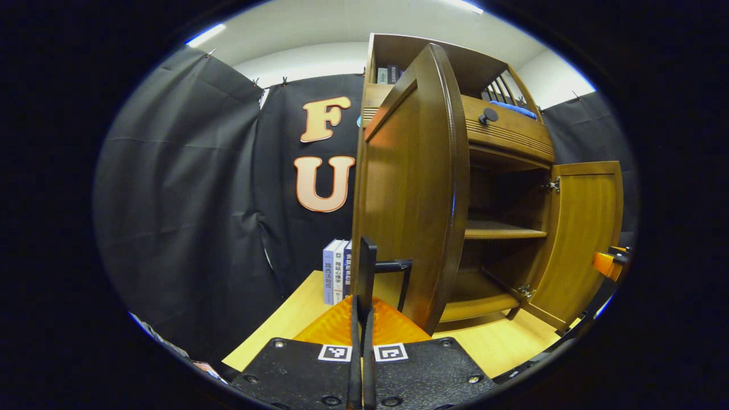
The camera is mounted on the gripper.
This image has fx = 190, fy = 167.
the point at (311, 134) camera range: 373 millimeters.
the point at (327, 187) camera depth: 379 millimeters.
the point at (300, 277) depth value: 400 millimeters.
the point at (290, 277) camera range: 404 millimeters.
